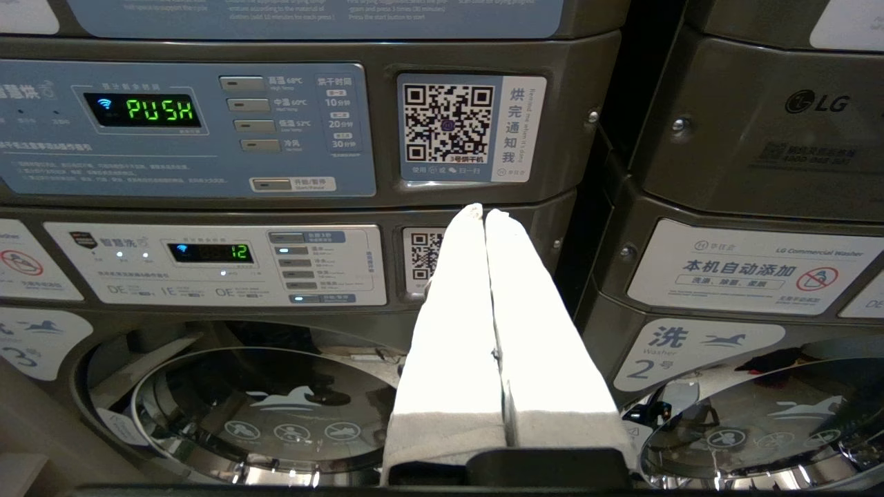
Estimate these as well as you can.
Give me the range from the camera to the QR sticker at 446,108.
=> ~0.315 m
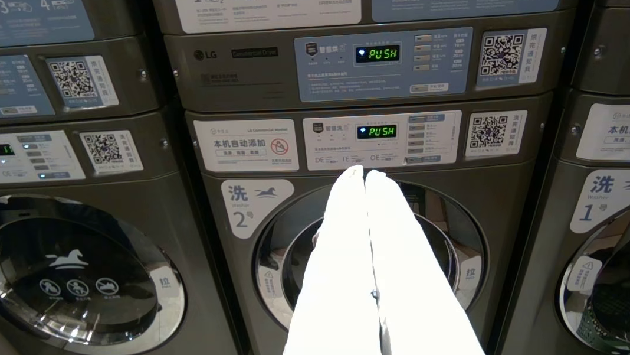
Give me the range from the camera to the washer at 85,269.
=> ~0.946 m
